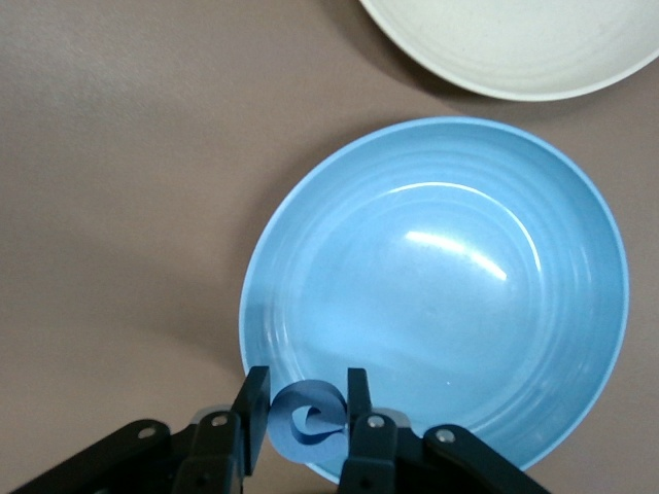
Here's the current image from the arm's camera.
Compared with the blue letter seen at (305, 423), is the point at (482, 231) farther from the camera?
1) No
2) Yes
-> 2)
